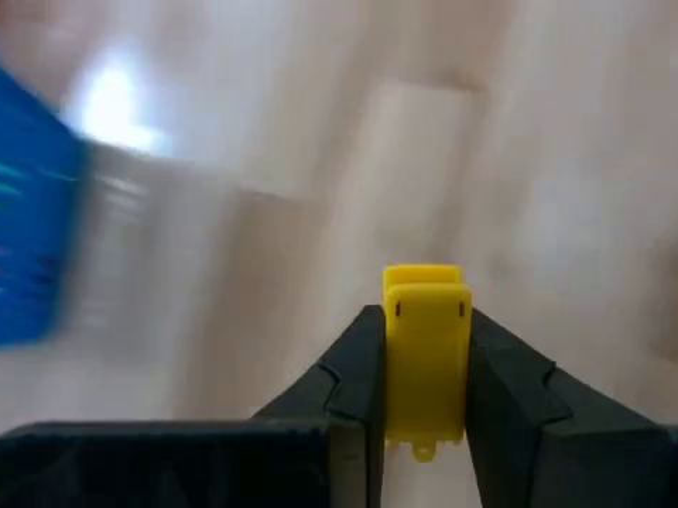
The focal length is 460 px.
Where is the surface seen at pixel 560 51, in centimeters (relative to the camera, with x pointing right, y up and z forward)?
(7.1, 6.6, 14.2)

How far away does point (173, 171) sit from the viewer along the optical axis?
184 millimetres

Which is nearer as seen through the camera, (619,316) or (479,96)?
(619,316)

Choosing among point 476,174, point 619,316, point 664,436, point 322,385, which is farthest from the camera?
point 476,174

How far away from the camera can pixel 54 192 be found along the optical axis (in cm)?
19.6

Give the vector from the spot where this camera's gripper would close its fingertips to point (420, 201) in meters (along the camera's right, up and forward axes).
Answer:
(0.007, 0.037, 0.039)

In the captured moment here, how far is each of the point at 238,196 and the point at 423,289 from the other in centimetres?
10.2

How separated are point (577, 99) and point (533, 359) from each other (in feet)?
0.326

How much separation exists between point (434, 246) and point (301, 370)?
0.058 metres

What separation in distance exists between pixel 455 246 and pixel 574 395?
8.0 cm

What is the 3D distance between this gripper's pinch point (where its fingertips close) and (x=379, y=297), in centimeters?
3.8

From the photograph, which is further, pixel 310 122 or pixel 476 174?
pixel 310 122

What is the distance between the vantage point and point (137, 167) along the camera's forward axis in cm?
19.1

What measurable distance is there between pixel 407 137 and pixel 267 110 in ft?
0.185

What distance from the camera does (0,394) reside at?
7.42 inches

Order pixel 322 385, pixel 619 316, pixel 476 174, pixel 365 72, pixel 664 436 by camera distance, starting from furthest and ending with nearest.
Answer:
pixel 365 72
pixel 476 174
pixel 619 316
pixel 322 385
pixel 664 436

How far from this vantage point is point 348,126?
0.162 metres

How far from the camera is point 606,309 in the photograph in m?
0.121

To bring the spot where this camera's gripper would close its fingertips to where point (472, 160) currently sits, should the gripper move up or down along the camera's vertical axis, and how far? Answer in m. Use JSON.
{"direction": "up", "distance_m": 0.050}

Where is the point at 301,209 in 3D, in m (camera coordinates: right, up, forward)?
(-0.013, 0.015, 0.161)

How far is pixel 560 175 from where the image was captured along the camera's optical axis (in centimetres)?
13.4

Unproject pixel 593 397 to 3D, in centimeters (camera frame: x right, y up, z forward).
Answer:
(3.7, -2.1, 6.2)

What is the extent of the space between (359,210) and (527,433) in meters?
0.100

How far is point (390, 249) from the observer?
0.147m

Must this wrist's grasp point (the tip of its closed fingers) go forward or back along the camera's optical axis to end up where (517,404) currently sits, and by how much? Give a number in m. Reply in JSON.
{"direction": "back", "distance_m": 0.041}

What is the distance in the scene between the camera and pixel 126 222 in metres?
0.186

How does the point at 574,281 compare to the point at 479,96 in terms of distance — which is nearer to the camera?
the point at 574,281
